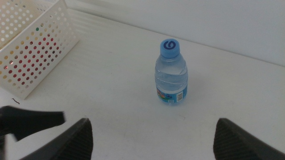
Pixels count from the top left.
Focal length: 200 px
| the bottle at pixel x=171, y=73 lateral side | Right |
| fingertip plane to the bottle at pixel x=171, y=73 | 23.1 centimeters |
